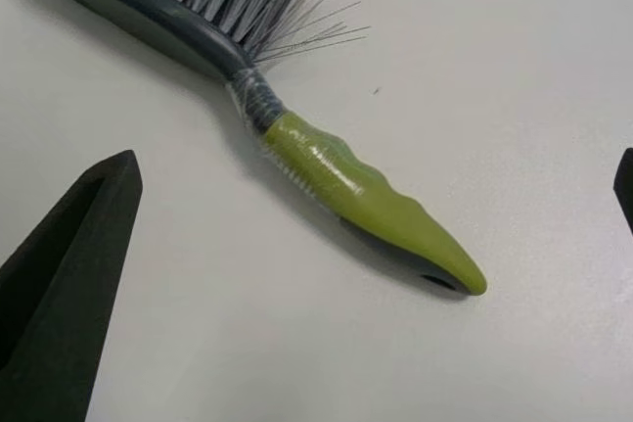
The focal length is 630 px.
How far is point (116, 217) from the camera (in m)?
0.106
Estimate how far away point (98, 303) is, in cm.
9.7
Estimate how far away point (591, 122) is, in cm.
30.9
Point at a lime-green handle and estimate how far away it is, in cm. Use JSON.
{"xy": [388, 217], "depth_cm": 27.0}
